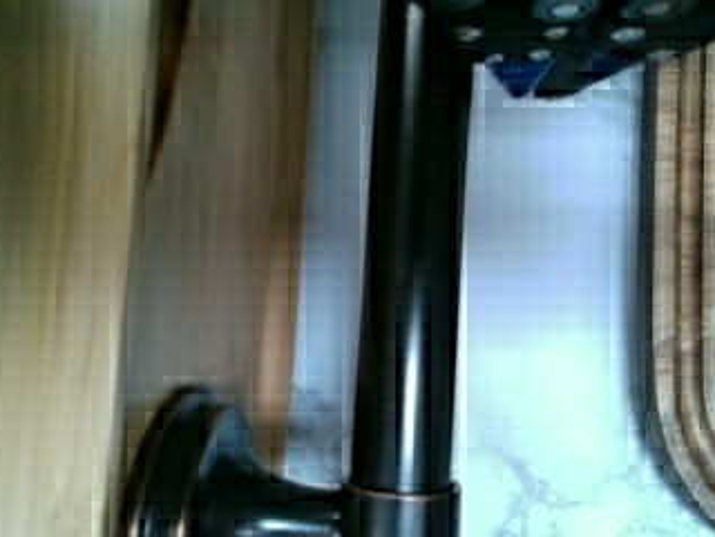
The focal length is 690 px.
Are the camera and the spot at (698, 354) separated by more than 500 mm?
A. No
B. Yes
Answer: A
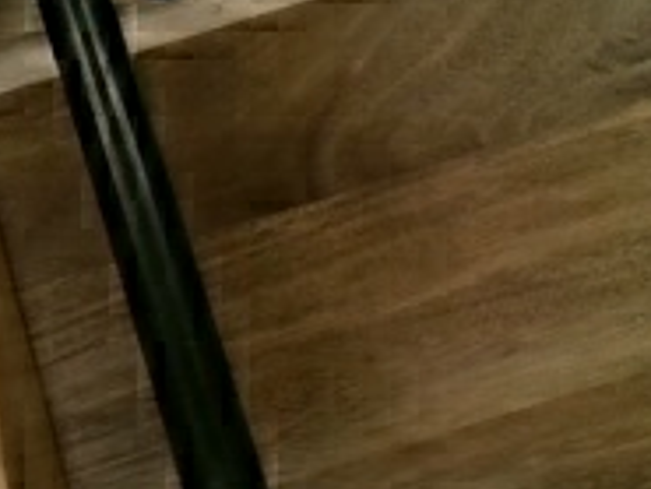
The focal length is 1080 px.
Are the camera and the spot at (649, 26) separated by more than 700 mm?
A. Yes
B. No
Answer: B
